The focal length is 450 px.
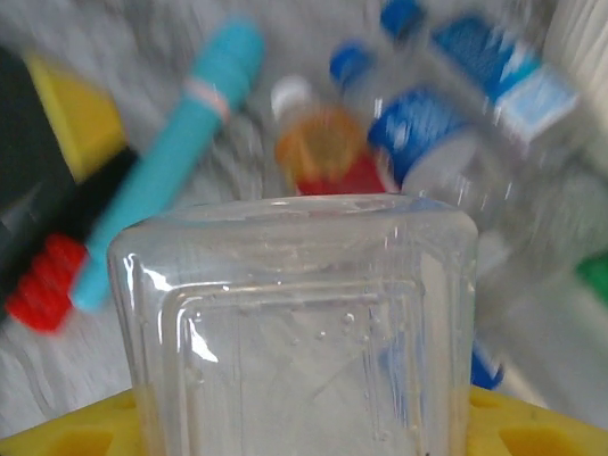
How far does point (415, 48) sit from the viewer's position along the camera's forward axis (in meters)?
0.286

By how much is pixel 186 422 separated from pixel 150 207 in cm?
26.2

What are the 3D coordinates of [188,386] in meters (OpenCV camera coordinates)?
(-0.017, 0.023, 0.065)

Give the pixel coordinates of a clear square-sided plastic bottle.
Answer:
(303, 350)

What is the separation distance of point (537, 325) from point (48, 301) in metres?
0.317

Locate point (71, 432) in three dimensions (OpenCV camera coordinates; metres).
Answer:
(-0.037, 0.032, 0.069)

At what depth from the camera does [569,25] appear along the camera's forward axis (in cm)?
25.9

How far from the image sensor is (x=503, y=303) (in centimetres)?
27.0

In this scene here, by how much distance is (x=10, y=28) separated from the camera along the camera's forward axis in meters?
0.432

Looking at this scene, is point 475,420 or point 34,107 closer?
point 475,420

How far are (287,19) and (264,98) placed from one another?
78 mm

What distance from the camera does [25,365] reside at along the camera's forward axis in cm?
31.0

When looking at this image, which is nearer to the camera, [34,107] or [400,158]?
[34,107]

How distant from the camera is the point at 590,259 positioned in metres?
0.237

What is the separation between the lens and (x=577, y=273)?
9.16 inches

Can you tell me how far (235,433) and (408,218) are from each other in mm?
41

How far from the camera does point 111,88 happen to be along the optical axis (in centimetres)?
38.4

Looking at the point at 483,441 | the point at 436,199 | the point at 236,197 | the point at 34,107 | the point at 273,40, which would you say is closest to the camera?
the point at 483,441
